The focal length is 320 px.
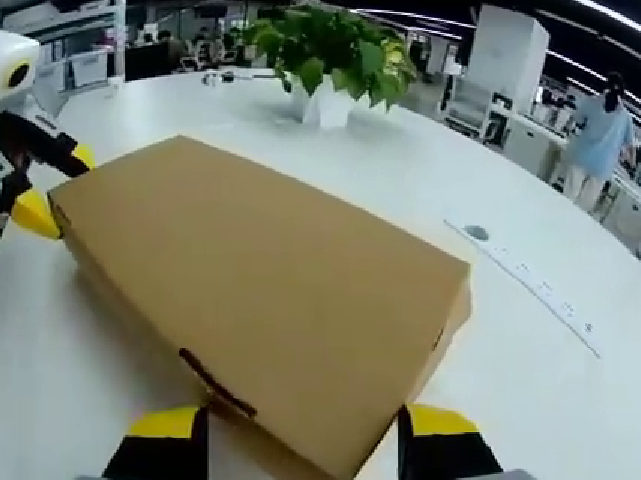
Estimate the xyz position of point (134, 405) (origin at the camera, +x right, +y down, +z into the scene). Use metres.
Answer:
(-0.123, 0.108, 0.162)

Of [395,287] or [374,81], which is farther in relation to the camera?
[374,81]

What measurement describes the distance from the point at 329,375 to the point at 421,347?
4.3cm

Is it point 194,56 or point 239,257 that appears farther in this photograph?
point 194,56

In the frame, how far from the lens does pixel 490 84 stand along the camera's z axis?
14.105ft

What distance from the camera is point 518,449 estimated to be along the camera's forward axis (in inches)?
6.60

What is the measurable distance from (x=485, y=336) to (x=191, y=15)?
6.933 metres

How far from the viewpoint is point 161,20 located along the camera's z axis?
4.535 meters

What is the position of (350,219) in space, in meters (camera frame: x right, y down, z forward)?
(0.018, -0.013, 0.194)

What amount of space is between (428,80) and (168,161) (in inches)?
237.78

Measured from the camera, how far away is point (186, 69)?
4.394 m

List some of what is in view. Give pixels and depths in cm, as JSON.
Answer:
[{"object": "plant", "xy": [329, 59], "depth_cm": 56.6}, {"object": "thin white strip", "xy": [535, 284], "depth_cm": 34.1}]

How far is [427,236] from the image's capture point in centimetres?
38.3

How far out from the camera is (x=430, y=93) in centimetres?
482.8

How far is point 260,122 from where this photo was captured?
2.221 feet

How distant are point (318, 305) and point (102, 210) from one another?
0.159m

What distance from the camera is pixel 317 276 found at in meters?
0.152

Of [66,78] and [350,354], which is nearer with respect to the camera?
[350,354]
